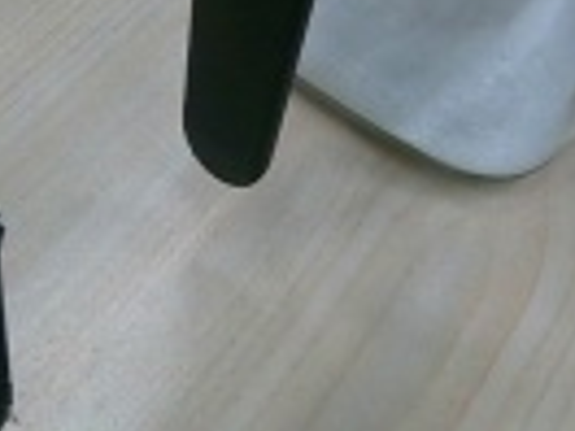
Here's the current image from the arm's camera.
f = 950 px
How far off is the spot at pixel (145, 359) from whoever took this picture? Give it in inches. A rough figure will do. 6
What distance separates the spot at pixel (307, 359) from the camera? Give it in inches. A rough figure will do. 6
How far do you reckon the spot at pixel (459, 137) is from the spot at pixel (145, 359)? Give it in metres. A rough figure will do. 0.07
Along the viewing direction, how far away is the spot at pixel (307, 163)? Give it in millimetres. 172
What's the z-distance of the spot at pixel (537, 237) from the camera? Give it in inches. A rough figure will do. 7
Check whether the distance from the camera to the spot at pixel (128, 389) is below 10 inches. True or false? True
